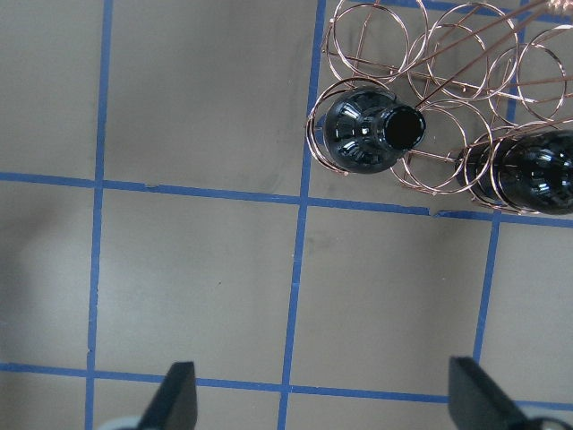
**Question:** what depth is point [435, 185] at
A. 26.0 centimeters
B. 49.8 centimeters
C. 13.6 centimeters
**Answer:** B. 49.8 centimeters

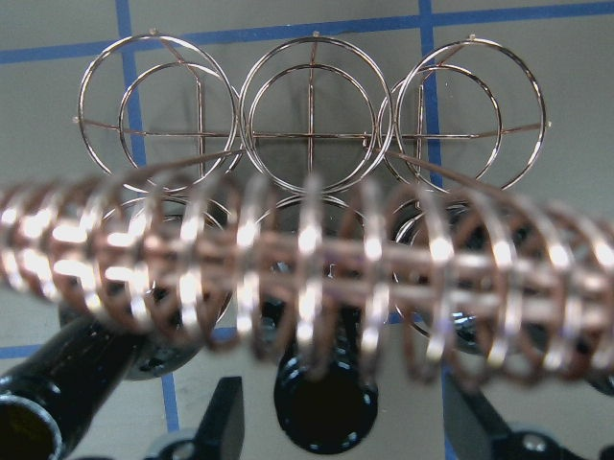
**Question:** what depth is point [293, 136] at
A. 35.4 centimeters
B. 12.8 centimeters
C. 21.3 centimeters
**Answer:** A. 35.4 centimeters

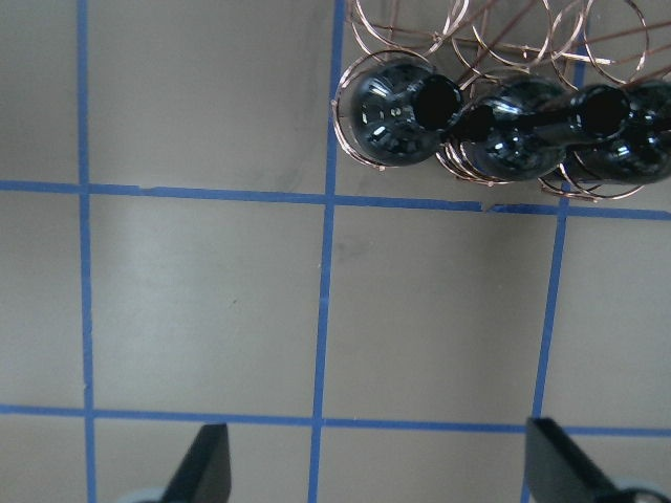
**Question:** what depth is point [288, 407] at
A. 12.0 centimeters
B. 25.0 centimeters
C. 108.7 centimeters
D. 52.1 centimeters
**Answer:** D. 52.1 centimeters

